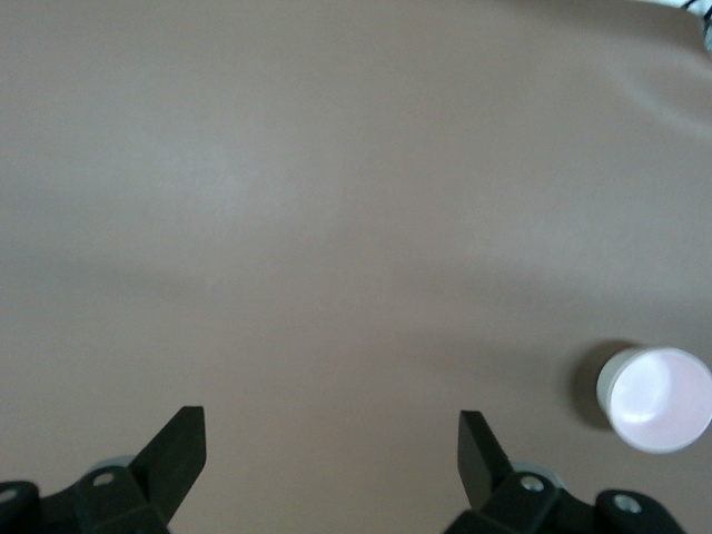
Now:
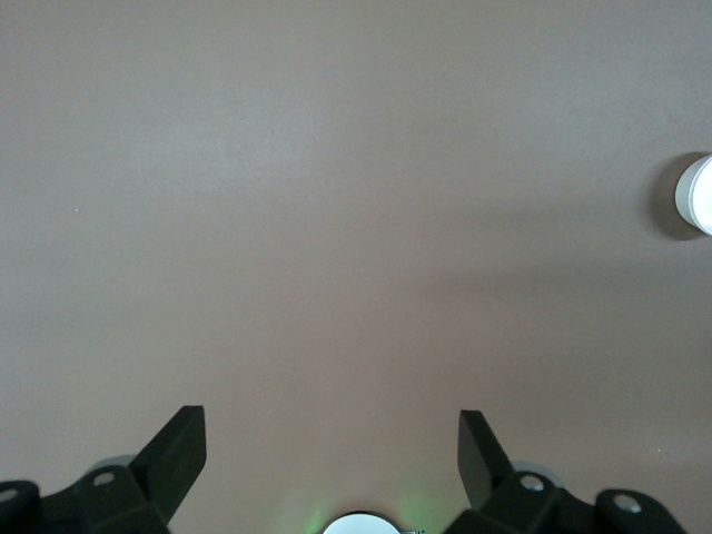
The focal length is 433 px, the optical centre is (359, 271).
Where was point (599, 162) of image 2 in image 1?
[525, 325]
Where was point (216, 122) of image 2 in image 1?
[123, 173]
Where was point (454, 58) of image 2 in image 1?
[396, 177]
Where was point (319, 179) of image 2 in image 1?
[221, 264]
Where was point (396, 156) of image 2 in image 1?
[311, 261]
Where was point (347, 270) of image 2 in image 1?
[227, 371]
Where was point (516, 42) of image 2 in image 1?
[464, 179]
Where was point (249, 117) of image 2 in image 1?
[162, 178]
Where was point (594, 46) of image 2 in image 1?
[543, 204]
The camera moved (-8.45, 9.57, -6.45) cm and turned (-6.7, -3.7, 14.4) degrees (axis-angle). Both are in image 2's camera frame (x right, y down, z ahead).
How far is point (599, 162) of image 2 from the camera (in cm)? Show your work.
Same point in image 1: (525, 325)
Lens distortion: small
Corrected for the turn = (525, 325) rotated by (6.7, 3.7, -14.4) degrees = (559, 228)
Disparity in y = 228 − 162 = 66 px
Pixels from centre = 228 − 271 = -43 px
Depth = (focal length × move down − pixels from centre × move ahead) ÷ disparity = (433 × 9.57 − (-43) × (-6.45)) ÷ 66 = (4143.81 − 277.35) ÷ 66 = 3866.46 ÷ 66 = 58.6 cm
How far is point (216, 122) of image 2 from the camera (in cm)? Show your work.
Same point in image 1: (123, 173)
Lens distortion: small
Corrected for the turn = (123, 173) rotated by (6.7, 3.7, -14.4) degrees = (130, 182)
Disparity in x = 130 − 216 = -86 px
Pixels from centre = 130 − 359 = -229 px
Depth = (focal length × move right − pixels from centre × move ahead) ÷ disparity = (433 × (-8.45) − (-229) × (-6.45)) ÷ (-86) = (-3658.85 − 1477.05) ÷ (-86) = -5135.9 ÷ (-86) = 59.7 cm
